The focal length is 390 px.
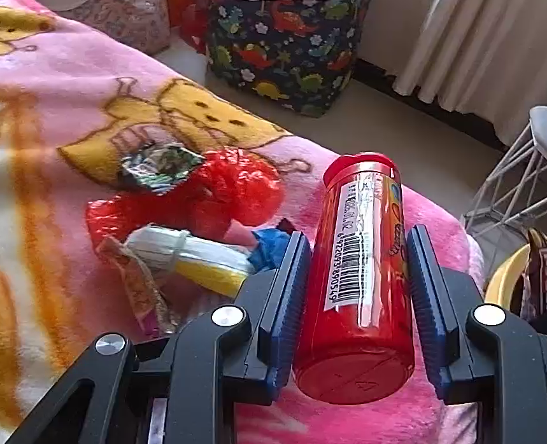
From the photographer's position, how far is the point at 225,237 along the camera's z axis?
299 mm

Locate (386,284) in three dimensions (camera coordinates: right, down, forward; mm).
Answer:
(28, 16, 97)

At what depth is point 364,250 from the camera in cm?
10.6

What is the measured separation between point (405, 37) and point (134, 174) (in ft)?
4.237

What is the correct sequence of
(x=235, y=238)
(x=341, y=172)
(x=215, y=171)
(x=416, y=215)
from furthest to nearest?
(x=416, y=215) > (x=235, y=238) > (x=215, y=171) > (x=341, y=172)

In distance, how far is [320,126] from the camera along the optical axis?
125.1 cm

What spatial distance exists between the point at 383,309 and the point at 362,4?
3.849ft

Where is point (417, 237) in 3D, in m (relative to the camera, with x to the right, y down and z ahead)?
(0.041, 0.005, 0.109)

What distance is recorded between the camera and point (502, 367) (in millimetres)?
61

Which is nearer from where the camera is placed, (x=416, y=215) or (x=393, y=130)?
(x=416, y=215)

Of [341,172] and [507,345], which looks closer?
[507,345]

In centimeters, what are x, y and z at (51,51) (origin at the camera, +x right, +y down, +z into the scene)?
(-28.7, -18.9, 39.6)

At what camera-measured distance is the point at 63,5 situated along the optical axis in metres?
0.940

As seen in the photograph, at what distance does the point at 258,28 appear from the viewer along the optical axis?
1.044 meters

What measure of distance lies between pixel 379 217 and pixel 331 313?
39mm

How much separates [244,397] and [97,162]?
0.270 m

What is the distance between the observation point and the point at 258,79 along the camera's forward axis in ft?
3.896

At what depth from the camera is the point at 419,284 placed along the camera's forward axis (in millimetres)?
93

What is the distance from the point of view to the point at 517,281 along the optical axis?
0.299 meters

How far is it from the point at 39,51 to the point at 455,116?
1411 mm

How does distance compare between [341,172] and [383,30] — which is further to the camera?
[383,30]

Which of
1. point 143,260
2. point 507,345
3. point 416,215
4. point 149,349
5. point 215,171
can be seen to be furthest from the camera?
point 416,215

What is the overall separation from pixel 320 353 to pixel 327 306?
13 mm
